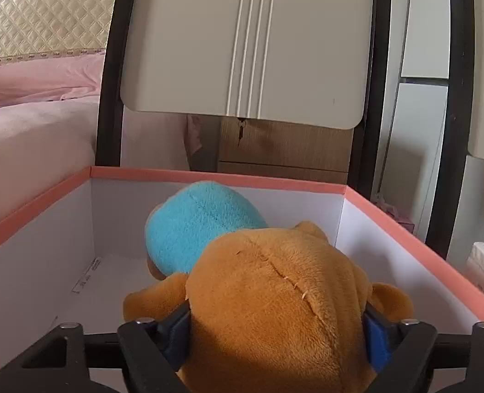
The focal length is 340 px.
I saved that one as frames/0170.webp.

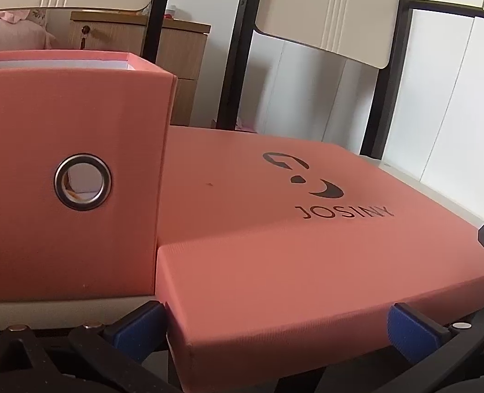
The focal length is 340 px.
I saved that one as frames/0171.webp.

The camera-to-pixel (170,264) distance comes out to 17 centimetres.
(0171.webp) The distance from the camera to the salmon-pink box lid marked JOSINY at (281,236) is 20 centimetres.
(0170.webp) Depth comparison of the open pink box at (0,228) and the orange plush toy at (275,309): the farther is the open pink box.
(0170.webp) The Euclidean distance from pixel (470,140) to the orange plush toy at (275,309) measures 44 centimetres.
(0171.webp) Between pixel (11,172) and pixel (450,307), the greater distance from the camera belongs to pixel (450,307).
